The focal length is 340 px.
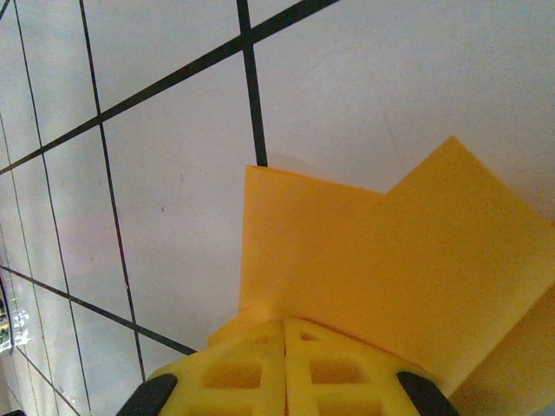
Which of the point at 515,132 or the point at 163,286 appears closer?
the point at 515,132

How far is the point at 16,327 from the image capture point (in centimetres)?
39.5

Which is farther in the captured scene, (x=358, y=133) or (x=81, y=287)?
(x=81, y=287)

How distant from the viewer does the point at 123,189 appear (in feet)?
0.49

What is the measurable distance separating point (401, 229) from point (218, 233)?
0.202 feet

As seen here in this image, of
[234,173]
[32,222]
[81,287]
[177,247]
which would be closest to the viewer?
[234,173]

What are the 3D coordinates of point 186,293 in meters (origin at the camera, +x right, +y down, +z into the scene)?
(-0.034, 0.031, 0.129)

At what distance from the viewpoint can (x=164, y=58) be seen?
0.12 m

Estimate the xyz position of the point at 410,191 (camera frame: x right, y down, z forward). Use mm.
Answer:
(25, -4, 63)

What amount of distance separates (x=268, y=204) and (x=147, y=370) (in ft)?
0.40

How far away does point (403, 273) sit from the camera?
65mm

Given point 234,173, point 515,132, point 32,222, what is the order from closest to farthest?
point 515,132, point 234,173, point 32,222

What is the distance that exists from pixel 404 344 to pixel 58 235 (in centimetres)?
23.6

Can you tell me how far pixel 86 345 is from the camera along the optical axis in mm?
224

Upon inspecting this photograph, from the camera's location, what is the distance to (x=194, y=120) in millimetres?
109

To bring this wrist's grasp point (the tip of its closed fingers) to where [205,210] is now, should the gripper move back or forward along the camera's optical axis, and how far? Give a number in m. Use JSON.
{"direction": "forward", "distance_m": 0.019}

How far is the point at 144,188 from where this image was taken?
0.14m

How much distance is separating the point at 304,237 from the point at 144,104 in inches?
3.35

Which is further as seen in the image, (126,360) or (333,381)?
(126,360)

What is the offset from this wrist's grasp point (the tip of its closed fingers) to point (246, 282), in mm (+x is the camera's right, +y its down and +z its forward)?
(-11, -13, 8)

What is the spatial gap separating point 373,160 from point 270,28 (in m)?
0.04

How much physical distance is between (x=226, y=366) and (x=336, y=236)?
36 mm

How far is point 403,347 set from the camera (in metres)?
0.07

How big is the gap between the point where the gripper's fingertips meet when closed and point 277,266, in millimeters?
20

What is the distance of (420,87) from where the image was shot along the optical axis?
0.06 meters

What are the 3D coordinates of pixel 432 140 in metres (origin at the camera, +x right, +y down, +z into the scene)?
(0.028, -0.013, 0.062)

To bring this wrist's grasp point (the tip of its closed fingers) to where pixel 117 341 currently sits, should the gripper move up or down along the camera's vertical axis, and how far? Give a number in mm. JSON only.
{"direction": "down", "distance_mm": 36}
